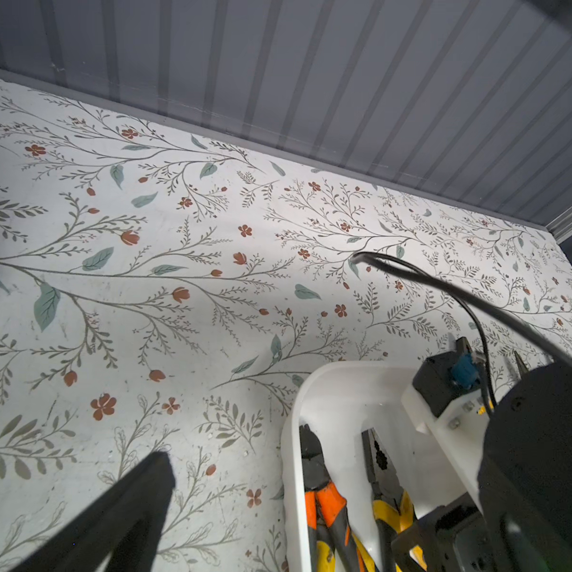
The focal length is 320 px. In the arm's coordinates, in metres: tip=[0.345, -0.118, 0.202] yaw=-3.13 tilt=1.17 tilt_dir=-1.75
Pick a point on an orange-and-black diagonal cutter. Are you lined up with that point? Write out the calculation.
Orange-and-black diagonal cutter: pixel (325, 503)
Going straight down, the gripper lands at: (215, 517)
Offset right in the picture ≈ 0.069 m
Offset up in the picture ≈ 0.007 m
Picture right, in the arm's axes = (cos(yaw), sin(yaw)) = (cos(-3.13), sin(-3.13)) = (-1.000, -0.012)
Picture up, in the arm's axes = (-sin(yaw), cos(yaw)) = (0.012, -1.000)
Move = offset right * picture right + offset up * picture up = 0.069 * (-1.000, -0.012) + 0.007 * (0.012, -1.000) = (-0.069, -0.008) m
Target = tip + move = (0.345, -0.118) + (-0.069, -0.008) = (0.276, -0.126) m
Distance to move = sqrt((-0.069)^2 + (-0.008)^2) = 0.069 m
Lined up (within 0.02 m)? 0.069 >= 0.02, so no
